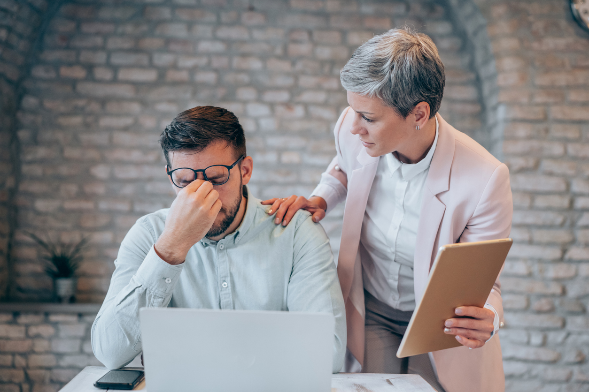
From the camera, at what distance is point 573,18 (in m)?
2.54

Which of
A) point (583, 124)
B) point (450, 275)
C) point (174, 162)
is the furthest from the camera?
point (583, 124)

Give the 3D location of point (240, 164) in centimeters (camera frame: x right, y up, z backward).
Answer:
(-18, 11, -139)

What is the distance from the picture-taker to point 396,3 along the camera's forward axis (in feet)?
9.34

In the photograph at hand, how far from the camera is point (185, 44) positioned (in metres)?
2.80

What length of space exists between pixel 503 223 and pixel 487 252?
0.34m

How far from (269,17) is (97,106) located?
1322 mm

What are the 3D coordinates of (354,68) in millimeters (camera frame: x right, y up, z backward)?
(181, 382, -1228)

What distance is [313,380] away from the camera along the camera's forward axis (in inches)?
32.0

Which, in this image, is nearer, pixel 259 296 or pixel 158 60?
pixel 259 296

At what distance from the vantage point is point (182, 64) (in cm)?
280

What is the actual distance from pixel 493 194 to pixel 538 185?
5.11 ft

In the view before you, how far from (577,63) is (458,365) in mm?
2169

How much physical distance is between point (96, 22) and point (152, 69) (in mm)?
494

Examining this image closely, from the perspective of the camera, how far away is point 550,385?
2.58 metres

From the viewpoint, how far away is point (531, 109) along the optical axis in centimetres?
254

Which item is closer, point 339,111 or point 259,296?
point 259,296

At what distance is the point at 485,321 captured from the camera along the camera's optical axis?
1.16m

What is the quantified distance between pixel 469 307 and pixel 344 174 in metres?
0.81

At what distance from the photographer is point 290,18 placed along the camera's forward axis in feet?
9.23

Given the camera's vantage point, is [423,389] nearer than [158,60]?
Yes

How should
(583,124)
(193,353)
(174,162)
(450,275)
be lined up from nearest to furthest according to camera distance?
(193,353) < (450,275) < (174,162) < (583,124)

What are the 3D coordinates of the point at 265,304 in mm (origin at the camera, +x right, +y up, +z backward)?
(-97, -357, -1350)
